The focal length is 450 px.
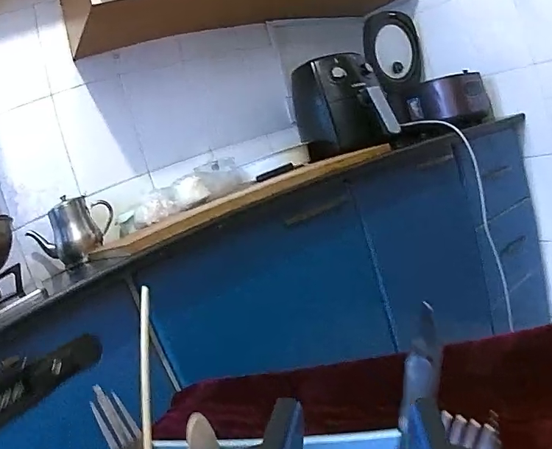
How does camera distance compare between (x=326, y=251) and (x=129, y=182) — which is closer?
(x=326, y=251)

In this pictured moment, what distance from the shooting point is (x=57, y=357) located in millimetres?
208

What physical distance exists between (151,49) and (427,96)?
2.692 ft

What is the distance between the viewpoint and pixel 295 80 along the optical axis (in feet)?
4.027

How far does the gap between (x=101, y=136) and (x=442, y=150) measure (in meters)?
0.880

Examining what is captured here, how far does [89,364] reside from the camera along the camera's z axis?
233mm

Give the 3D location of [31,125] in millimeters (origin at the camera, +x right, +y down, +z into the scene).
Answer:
(-640, -274, 1035)

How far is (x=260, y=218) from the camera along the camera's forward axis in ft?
2.582

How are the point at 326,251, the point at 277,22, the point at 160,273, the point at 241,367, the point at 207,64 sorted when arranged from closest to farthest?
the point at 160,273 < the point at 241,367 < the point at 326,251 < the point at 207,64 < the point at 277,22

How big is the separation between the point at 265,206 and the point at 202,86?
26.07 inches

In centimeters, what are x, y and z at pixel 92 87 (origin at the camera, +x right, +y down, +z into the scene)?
(-50.7, -38.3, 112.5)

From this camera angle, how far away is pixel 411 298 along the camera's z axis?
97.6 centimetres

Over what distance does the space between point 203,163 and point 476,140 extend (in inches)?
30.24

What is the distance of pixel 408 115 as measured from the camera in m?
1.310

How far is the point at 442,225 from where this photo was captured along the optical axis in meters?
1.050

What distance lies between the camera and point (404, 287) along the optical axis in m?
0.969

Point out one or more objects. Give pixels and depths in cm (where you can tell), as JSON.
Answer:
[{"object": "fork", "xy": [115, 434], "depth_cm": 24.5}, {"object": "spoon", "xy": [201, 440], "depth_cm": 21.2}, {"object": "knife", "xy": [419, 372], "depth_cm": 17.4}, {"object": "chopstick", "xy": [146, 404]}]

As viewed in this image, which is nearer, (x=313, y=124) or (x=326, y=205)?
(x=326, y=205)
